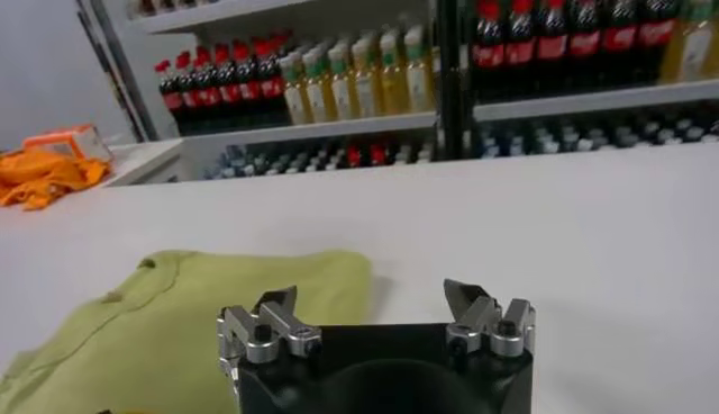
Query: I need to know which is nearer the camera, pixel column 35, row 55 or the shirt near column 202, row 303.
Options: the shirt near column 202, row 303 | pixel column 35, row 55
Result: the shirt near column 202, row 303
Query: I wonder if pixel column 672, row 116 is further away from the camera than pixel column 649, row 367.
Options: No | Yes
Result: Yes
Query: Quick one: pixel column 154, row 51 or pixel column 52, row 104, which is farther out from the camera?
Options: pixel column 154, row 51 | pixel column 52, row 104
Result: pixel column 52, row 104
